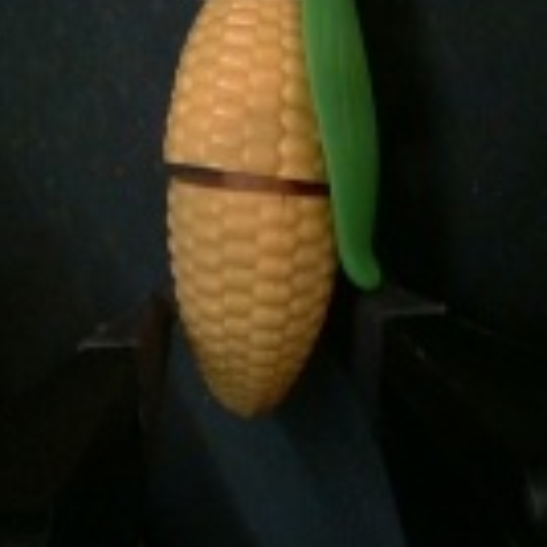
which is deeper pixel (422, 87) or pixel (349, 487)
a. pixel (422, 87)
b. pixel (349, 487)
b
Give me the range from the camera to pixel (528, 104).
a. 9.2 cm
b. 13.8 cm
b
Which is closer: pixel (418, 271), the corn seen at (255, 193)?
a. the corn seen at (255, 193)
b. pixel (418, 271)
a
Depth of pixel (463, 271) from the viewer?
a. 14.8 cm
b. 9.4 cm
a
